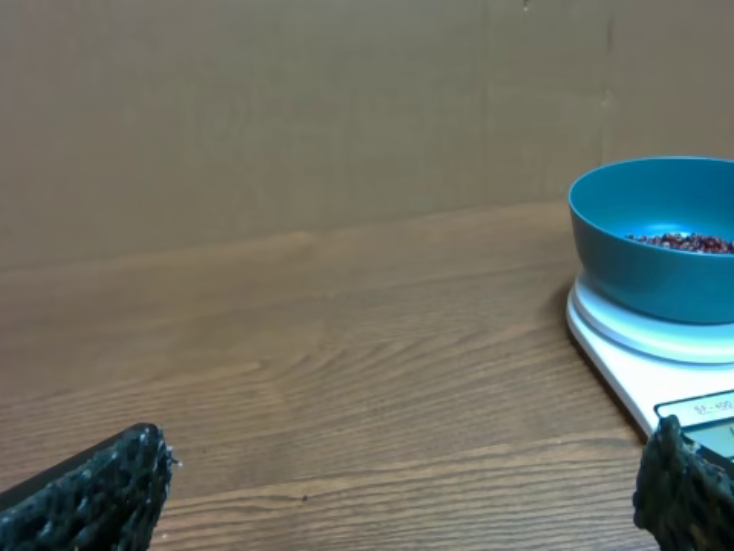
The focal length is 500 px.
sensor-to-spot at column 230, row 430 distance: 13.5 in
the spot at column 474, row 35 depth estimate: 20.9 in
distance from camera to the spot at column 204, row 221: 24.3 in
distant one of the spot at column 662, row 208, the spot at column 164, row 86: the spot at column 164, row 86
